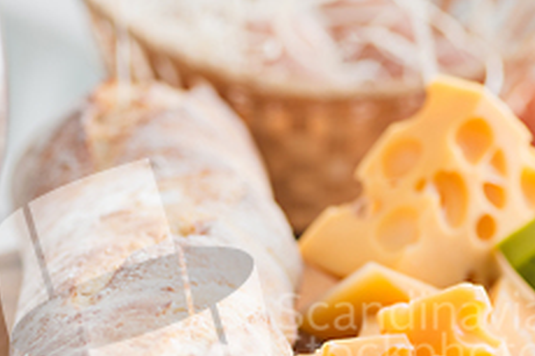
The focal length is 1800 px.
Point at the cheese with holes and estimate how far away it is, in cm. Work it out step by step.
Location: (440, 191)
Endpoints: (315, 264), (529, 138)
Size in pixels = √((529 − 315)² + (264 − 138)²) = 248 px
True size ≈ 10.4 cm
Depth = focal length × true size / size in pixels = 1800 × 10.4 / 248 = 75.5 cm
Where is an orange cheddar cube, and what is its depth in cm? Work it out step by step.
Location: (452, 329)
Endpoints: (384, 308), (510, 354)
Size in pixels = √((510 − 384)² + (354 − 308)²) = 134 px
True size ≈ 4.8 cm
Depth = focal length × true size / size in pixels = 1800 × 4.8 / 134 = 64.5 cm
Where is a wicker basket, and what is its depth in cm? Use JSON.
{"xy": [347, 117], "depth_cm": 87.0}
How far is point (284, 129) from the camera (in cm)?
87.6
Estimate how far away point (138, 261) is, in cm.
63.0
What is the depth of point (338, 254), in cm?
76.4
